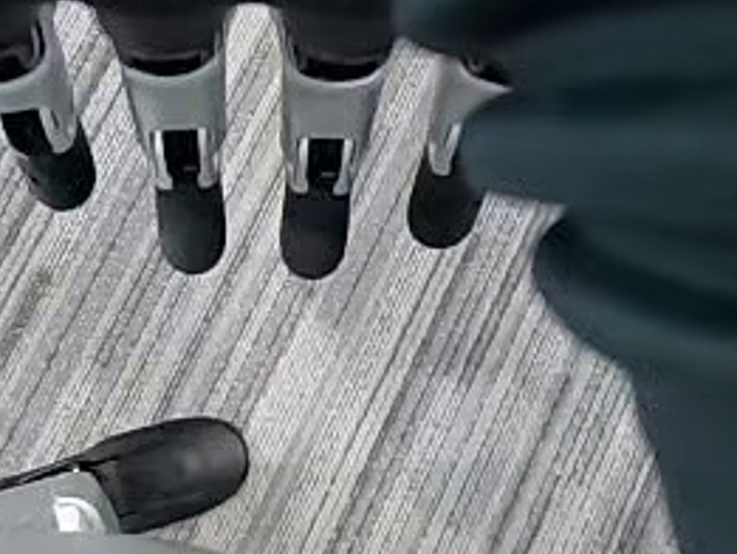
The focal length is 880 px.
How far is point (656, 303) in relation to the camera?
0.235 feet

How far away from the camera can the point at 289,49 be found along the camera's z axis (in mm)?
143

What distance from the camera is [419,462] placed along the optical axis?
0.538 m

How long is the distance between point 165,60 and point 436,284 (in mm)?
428

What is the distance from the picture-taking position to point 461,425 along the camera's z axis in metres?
0.548

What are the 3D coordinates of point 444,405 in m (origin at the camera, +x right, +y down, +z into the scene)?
(0.047, 0.081, 0.549)

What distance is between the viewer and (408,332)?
55.5 cm

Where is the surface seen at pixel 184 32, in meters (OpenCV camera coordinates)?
(-0.028, -0.037, 0.135)

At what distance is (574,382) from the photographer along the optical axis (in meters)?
0.568

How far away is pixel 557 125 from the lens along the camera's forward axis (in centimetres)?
6.9

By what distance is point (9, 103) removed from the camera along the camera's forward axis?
14.9 centimetres

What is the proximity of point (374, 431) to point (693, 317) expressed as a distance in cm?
47.7

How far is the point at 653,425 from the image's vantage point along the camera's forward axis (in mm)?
80

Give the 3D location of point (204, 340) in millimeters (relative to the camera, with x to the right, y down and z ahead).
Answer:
(-101, 39, 530)

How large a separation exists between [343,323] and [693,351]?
1.576 feet

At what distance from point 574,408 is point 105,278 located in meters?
0.304

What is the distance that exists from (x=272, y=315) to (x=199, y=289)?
0.048 metres
